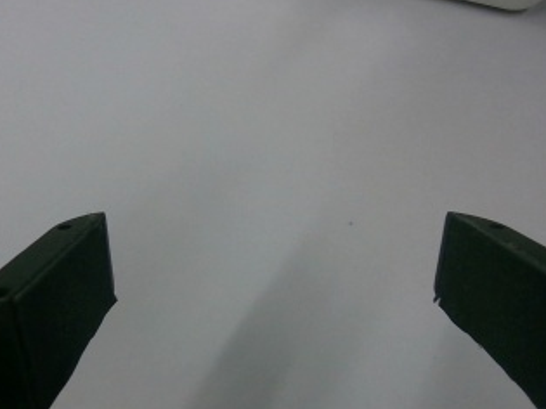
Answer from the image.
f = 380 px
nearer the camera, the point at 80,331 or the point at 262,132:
point at 80,331
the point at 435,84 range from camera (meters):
0.25
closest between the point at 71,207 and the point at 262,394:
point at 262,394
